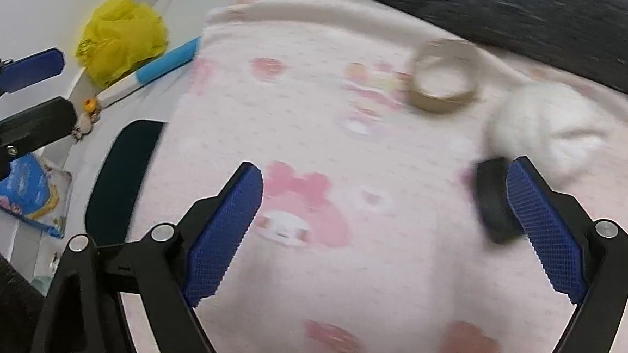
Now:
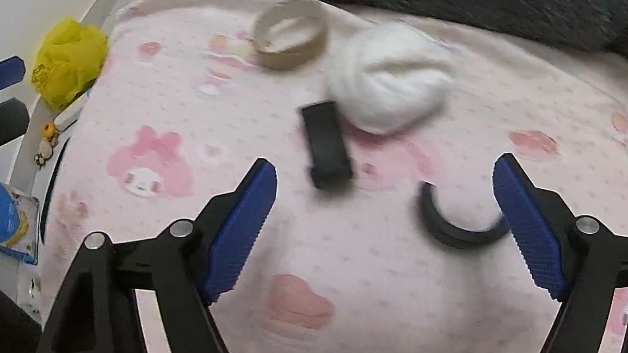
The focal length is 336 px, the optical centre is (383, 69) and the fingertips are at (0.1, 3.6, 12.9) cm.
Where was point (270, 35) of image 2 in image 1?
[427, 76]
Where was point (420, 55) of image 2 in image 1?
[590, 123]
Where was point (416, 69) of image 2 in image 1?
[583, 135]
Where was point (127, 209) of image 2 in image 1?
[264, 256]
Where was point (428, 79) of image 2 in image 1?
[590, 144]
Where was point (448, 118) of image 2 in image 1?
[590, 175]
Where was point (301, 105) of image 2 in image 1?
[468, 156]
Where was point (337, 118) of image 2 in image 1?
[502, 173]
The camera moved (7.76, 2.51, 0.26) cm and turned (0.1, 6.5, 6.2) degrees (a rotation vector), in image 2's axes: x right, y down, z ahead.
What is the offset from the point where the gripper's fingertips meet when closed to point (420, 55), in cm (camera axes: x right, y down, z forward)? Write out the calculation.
Same point in image 1: (590, 123)
Lens distortion: too large to triangulate
Depth by eye ≈ 16.2 cm
Right of the camera = (x - centre x) × depth / focal length = (420 - 383) × 16.2 / 336 = 1.8 cm
Down from the camera = (y - centre y) × depth / focal length = (55 - 69) × 16.2 / 336 = -0.7 cm
Offset = (right, down, depth) - fingertips = (1.8, -0.7, 16.2) - (0.1, 3.6, 12.9) = (1.7, -4.3, 3.3) cm
If I closed now, would that point be between the fingertips? no
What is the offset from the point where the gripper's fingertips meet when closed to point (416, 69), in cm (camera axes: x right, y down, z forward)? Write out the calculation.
Same point in image 1: (583, 135)
Lens distortion: too large to triangulate
Depth by eye ≈ 16.4 cm
Right of the camera = (x - centre x) × depth / focal length = (416 - 383) × 16.4 / 336 = 1.6 cm
Down from the camera = (y - centre y) × depth / focal length = (69 - 69) × 16.4 / 336 = 0.0 cm
Offset = (right, down, depth) - fingertips = (1.6, 0.0, 16.4) - (0.1, 3.6, 12.9) = (1.5, -3.6, 3.5) cm
If I closed now, would that point be between the fingertips? no
